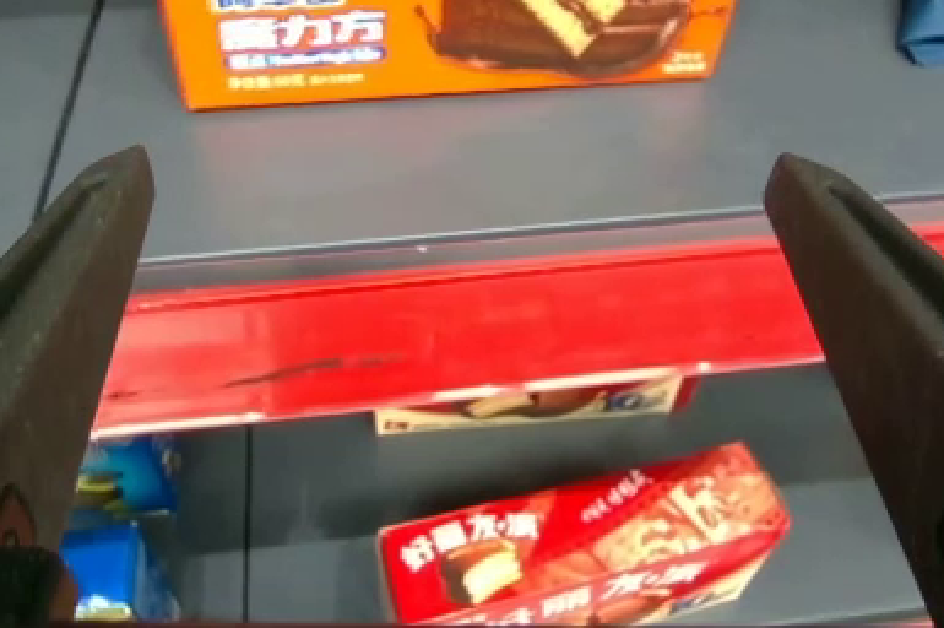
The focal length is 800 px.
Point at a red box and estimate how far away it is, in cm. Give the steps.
Pixel: (638, 545)
Opposite edges: (392, 605), (783, 510)
Size in pixels = √((783 − 392)² + (605 − 510)²) = 402 px
Actual size ≈ 24.7 cm
Distance from the camera = focal length × actual size ÷ size in pixels = 800 × 24.7 ÷ 402 = 49.2 cm
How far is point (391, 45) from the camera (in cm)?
25.7
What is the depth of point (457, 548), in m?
0.47
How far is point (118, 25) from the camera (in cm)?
30.1
